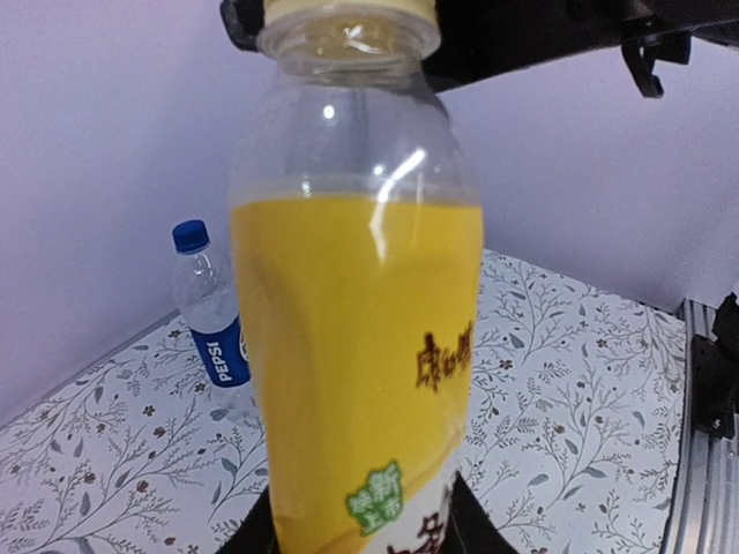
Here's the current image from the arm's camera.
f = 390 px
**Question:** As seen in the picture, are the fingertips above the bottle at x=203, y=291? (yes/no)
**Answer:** No.

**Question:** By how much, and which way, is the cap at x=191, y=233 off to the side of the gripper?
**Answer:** About 14.6 centimetres left, I think.

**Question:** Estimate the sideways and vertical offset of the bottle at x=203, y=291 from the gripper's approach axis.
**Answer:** Move 14.1 centimetres left and 6.6 centimetres down.

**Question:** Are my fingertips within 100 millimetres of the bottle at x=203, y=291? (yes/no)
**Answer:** No.

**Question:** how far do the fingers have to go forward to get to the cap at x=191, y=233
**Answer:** 22.5 centimetres ahead.

